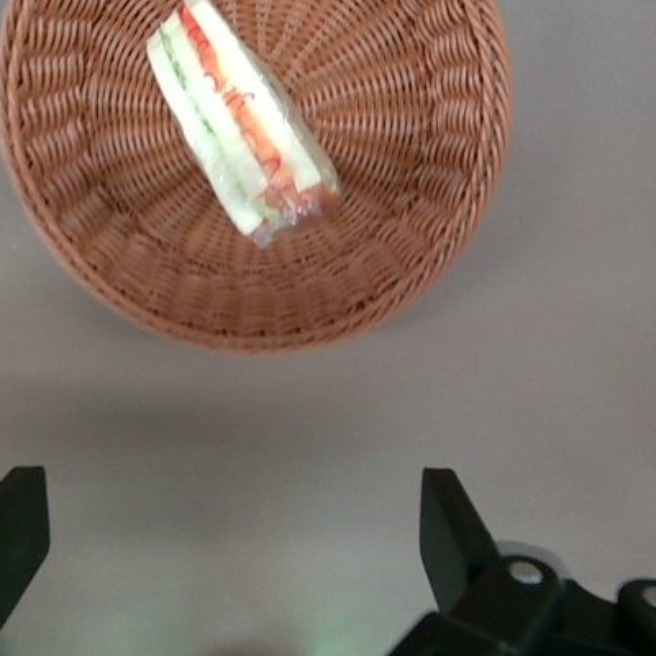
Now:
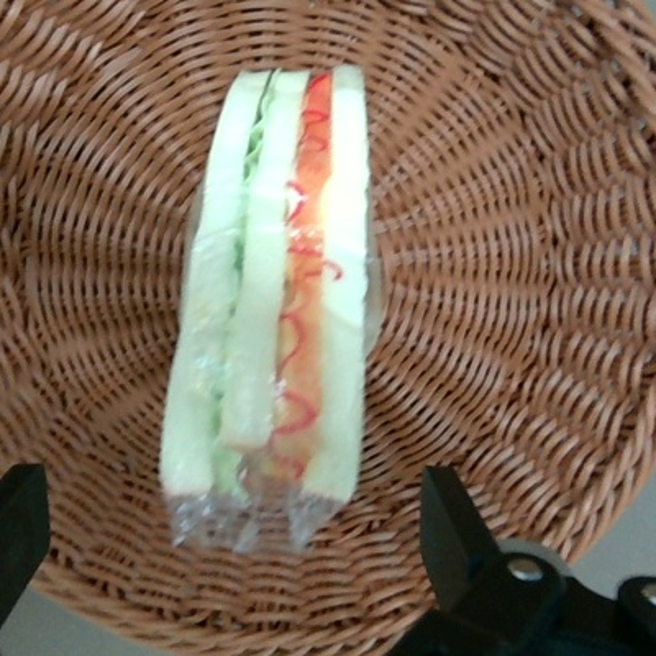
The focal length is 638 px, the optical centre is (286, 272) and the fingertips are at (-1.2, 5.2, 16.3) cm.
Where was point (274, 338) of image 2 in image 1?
[244, 145]
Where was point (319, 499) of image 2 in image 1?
[309, 189]
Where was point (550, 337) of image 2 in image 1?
[434, 82]
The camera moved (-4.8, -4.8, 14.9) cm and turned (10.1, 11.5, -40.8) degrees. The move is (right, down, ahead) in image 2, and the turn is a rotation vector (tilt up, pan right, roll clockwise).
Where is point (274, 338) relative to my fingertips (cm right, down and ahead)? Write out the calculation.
In image 1: (244, 145)
Lens distortion: small
With the camera's turn undone = (244, 145) rotated by (-10.1, -11.5, 40.8) degrees = (181, 208)
Disparity in y = 208 - 338 = -130 px
Pixels from centre = 208 - 272 = -64 px
Depth = (focal length · move down - pixels from centre · move ahead) / disparity = (638 · (-4.8) - (-64) · 14.9) / (-130) = (-3062.4 - (-953.6)) / (-130) = -2108.8 / (-130) = 16.2 cm
Right of the camera = (x - centre x) · depth / focal length = (274 - 286) · 16.2 / 638 = -0.3 cm
Down from the camera = (y - centre y) · depth / focal length = (338 - 272) · 16.2 / 638 = 1.7 cm
From the fingertips = (right, down, depth) - fingertips = (-0.3, 1.7, 16.2) - (-1.2, 5.2, 16.3) = (0.9, -3.5, -0.1) cm
Would the fingertips close on that exact spot? no
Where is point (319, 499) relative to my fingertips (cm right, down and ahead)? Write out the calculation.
In image 1: (309, 189)
Lens distortion: small
With the camera's turn undone = (309, 189) rotated by (-10.1, -11.5, 40.8) degrees = (201, 284)
Disparity in y = 284 - 499 = -215 px
Pixels from centre = 284 - 272 = 12 px
Depth = (focal length · move down - pixels from centre · move ahead) / disparity = (638 · (-4.8) - 12 · 14.9) / (-215) = (-3062.4 - 178.8) / (-215) = -3241.2 / (-215) = 15.1 cm
Right of the camera = (x - centre x) · depth / focal length = (319 - 286) · 15.1 / 638 = 0.8 cm
Down from the camera = (y - centre y) · depth / focal length = (499 - 272) · 15.1 / 638 = 5.4 cm
From the fingertips = (right, down, depth) - fingertips = (0.8, 5.4, 15.1) - (-1.2, 5.2, 16.3) = (2.0, 0.2, -1.2) cm
Would the fingertips close on that exact spot? yes
